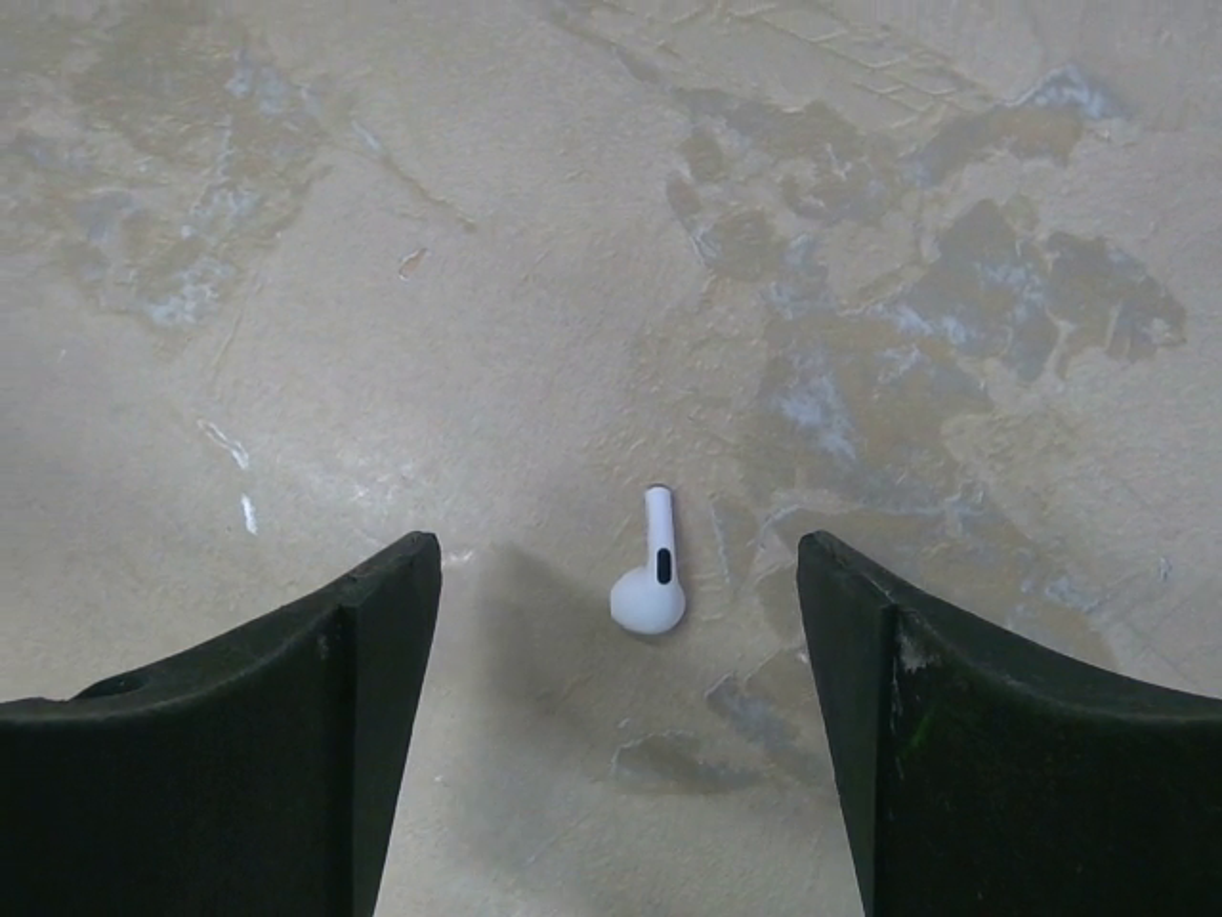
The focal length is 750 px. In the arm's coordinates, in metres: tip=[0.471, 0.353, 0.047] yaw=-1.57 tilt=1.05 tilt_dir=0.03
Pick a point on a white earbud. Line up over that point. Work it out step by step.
White earbud: at (646, 597)
Where the gripper would land: (625, 554)
Error right in the image: about 0.005 m
Error up in the image: about -0.010 m
Image right, in the arm's axes = (cos(yaw), sin(yaw)) = (cos(-1.57), sin(-1.57)) = (0.001, -1.000)
Image up, in the arm's axes = (-sin(yaw), cos(yaw)) = (1.000, 0.001)
Move = error right * image right + error up * image up = 0.005 * (0.001, -1.000) + (-0.010) * (1.000, 0.001) = (-0.010, -0.005) m
Goal = tip + move = (0.471, 0.353) + (-0.010, -0.005) = (0.461, 0.348) m
Distance to move = sqrt((-0.010)^2 + (-0.005)^2) = 0.011 m
Lined up before moving (within 0.02 m)? 0.011 < 0.02, so yes
